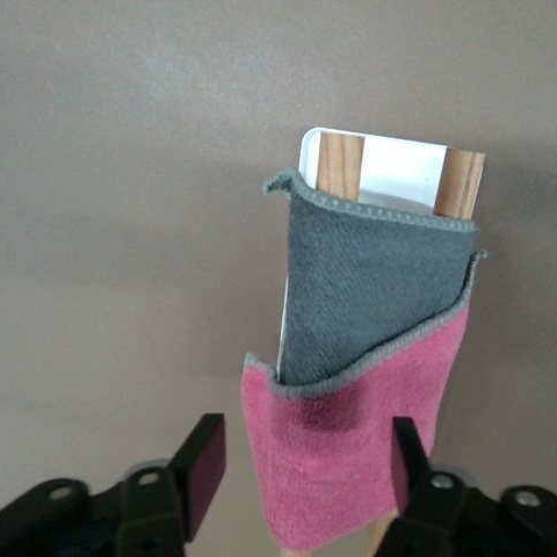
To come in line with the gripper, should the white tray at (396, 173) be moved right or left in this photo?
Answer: left
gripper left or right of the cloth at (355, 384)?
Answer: left
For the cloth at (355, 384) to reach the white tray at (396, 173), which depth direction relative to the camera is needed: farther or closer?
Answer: farther
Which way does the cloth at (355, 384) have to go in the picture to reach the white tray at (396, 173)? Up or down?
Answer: up
